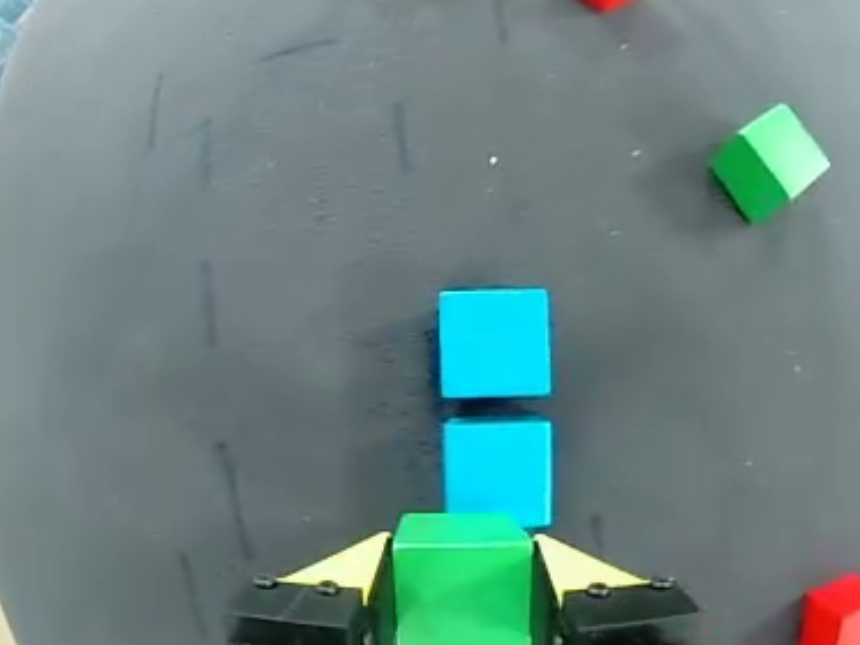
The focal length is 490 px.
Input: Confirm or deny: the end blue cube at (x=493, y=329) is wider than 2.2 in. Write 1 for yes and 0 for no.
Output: 0
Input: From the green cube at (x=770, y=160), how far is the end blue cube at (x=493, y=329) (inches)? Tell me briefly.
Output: Somewhere around 4.5 in.
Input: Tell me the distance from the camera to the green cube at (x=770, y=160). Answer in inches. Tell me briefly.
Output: About 5.2 in.
